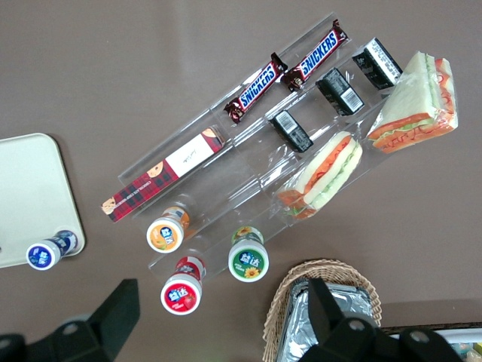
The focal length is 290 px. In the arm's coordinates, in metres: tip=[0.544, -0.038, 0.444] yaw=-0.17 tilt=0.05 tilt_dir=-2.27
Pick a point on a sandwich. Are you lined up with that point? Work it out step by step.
Sandwich: at (419, 112)
Going straight down, the gripper lands at: (245, 170)
Gap right in the picture ≈ 0.212 m
Gap up in the picture ≈ 0.096 m
Picture right, in the arm's axes = (cos(yaw), sin(yaw)) = (cos(-0.17), sin(-0.17)) = (0.986, -0.169)
Picture up, in the arm's axes = (-sin(yaw), cos(yaw)) = (0.169, 0.986)
Move = gap right · picture right + gap up · picture up = 0.212 · (0.986, -0.169) + 0.096 · (0.169, 0.986) = (0.225, 0.059) m
Target = tip + move = (0.544, -0.038) + (0.225, 0.059) = (0.769, 0.021) m
Length of the move = √(0.225² + 0.059²) = 0.233 m
Lined up (within 0.02 m)? 0.233 ≥ 0.02, so no
